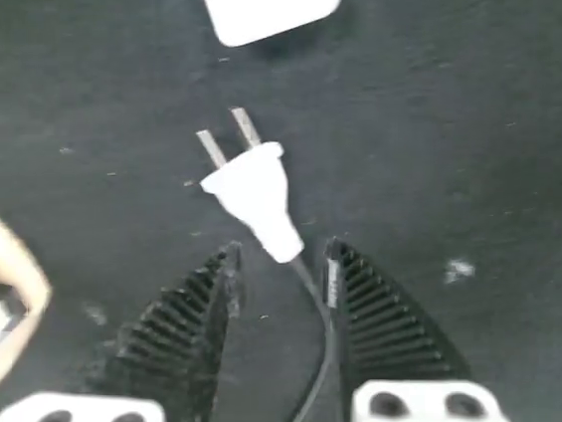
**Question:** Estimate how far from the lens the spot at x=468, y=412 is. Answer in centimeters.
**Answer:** 7.8

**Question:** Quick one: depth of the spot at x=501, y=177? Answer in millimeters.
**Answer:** 151

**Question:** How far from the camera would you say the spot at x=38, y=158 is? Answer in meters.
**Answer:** 0.151

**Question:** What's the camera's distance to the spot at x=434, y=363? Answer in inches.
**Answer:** 3.5

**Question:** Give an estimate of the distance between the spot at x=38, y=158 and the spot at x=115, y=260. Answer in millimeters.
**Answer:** 45

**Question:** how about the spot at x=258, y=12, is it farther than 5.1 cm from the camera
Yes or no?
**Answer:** yes

